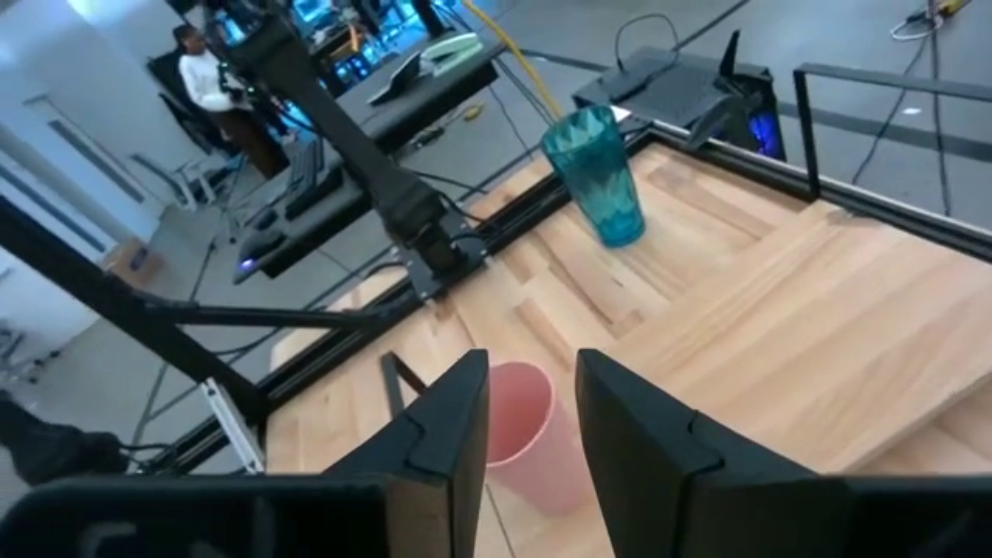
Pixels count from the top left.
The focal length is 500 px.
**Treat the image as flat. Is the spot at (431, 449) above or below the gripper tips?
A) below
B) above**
A

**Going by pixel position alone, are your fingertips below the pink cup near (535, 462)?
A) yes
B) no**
B

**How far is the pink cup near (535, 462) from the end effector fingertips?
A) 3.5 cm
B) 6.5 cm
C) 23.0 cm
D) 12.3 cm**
C

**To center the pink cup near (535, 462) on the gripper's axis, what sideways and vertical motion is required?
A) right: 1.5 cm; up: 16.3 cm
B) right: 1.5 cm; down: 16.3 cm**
B

